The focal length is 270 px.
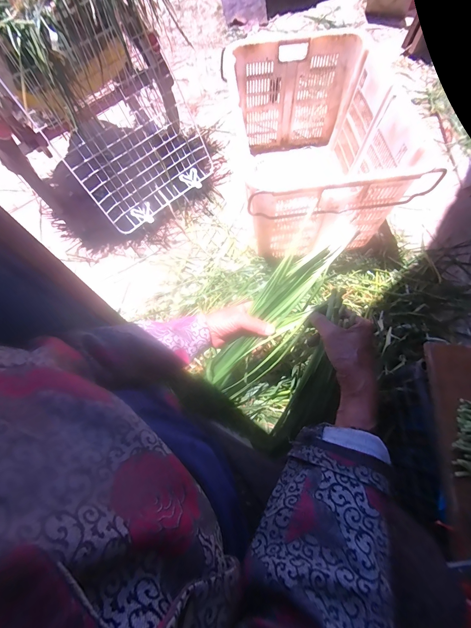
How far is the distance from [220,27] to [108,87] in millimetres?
1533

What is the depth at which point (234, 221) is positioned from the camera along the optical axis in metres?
1.102

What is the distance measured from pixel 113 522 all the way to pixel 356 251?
103.9 centimetres

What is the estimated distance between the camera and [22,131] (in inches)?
31.20

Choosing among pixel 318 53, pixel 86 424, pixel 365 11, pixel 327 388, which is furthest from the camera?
pixel 365 11

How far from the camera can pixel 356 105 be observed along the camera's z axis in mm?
1060

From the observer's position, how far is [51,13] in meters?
0.639

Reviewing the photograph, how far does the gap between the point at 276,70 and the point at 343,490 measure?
4.329 feet

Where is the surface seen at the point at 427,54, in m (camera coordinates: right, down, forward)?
(1.033, -1.394, 1.472)

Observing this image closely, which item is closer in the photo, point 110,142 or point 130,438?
point 130,438

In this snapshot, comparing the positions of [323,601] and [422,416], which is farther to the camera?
[422,416]

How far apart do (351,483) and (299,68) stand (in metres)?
1.333

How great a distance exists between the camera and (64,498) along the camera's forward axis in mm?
168

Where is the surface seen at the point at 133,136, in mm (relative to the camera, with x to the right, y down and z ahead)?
(-319, -554, 858)

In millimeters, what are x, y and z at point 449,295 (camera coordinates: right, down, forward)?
(742, -63, 953)

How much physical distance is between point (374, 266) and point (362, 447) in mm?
844

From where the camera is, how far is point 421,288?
3.116 ft

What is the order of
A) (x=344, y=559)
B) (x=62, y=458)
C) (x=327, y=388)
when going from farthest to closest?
(x=327, y=388)
(x=344, y=559)
(x=62, y=458)

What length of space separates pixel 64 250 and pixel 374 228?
1.144 m

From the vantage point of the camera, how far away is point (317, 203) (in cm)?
74.3

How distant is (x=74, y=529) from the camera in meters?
0.159

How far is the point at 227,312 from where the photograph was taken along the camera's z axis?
1.466 ft

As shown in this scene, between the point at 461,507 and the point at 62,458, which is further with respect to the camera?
the point at 461,507
